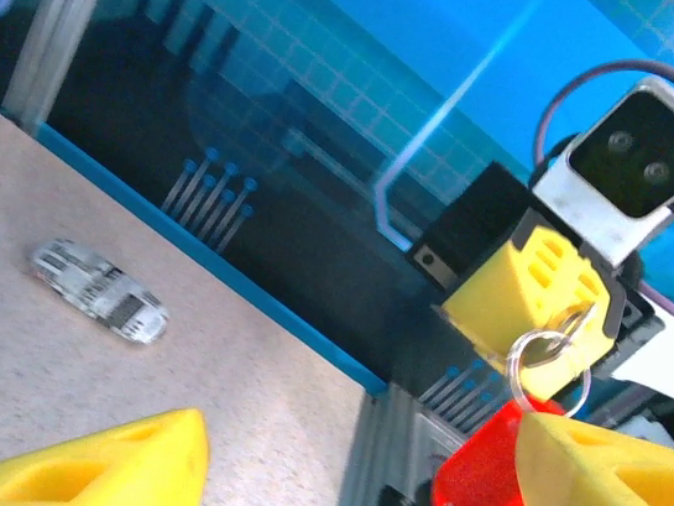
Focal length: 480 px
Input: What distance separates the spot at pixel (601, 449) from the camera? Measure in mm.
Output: 71 mm
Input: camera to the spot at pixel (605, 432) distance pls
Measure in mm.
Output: 77 mm
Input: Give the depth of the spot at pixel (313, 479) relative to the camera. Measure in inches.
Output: 22.4 in
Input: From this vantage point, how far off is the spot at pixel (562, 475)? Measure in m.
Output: 0.072 m
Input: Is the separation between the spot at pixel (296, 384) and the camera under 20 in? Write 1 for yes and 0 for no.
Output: 0
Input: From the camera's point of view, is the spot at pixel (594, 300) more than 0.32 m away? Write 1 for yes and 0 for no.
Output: 0
